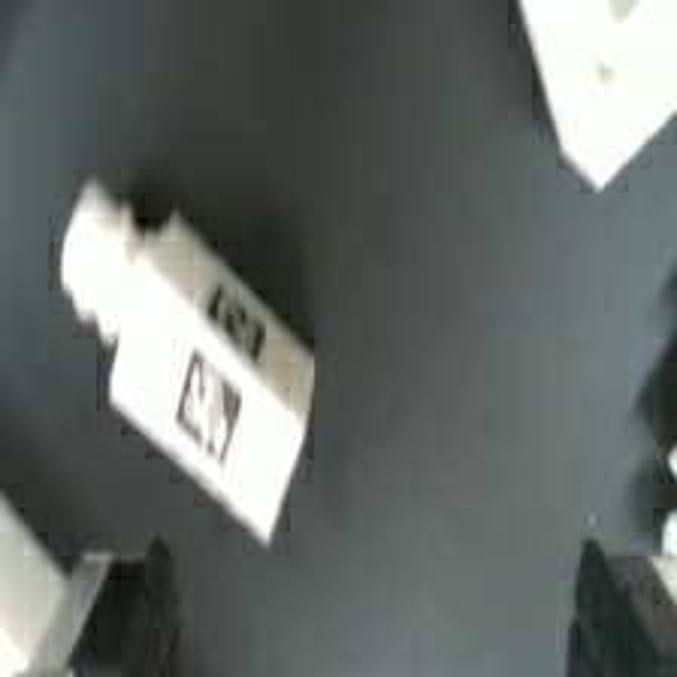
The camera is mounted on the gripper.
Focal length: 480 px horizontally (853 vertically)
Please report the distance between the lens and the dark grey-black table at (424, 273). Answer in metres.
Its depth is about 0.183 m.
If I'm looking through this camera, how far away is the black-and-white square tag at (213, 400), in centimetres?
Looks like 16.5 cm.
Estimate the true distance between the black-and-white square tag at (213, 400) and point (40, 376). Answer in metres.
Approximately 0.089 m.
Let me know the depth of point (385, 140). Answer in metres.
The depth is 0.173 m.
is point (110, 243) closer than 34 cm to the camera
yes
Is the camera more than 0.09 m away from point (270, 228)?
yes
